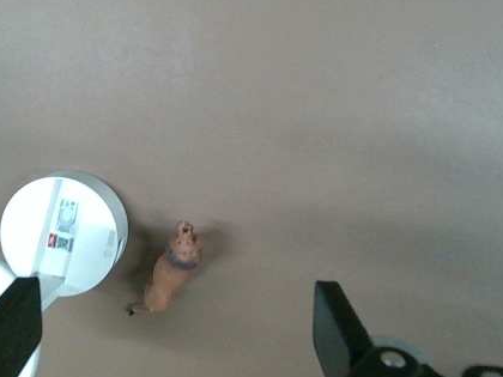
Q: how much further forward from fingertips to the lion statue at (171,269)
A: Approximately 233 millimetres.
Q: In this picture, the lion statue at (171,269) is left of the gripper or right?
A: Left.
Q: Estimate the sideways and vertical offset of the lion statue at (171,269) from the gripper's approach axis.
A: Left 21 millimetres and down 79 millimetres.
